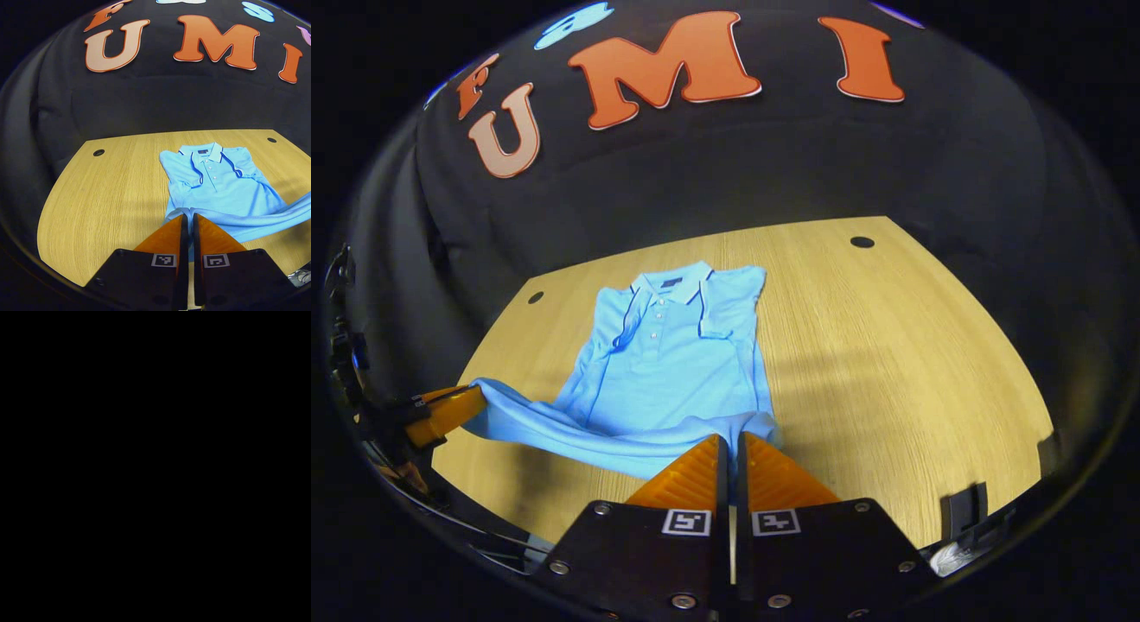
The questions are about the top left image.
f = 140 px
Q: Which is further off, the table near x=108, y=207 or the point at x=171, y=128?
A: The point at x=171, y=128 is deeper.
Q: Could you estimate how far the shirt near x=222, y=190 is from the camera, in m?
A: Depth: 0.33 m.
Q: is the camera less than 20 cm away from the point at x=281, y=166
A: no
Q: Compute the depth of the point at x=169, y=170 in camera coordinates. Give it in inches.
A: 17 in, roughly.
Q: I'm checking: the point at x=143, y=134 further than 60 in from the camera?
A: no
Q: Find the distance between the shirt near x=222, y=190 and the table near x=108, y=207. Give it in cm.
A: Close to 32 cm.
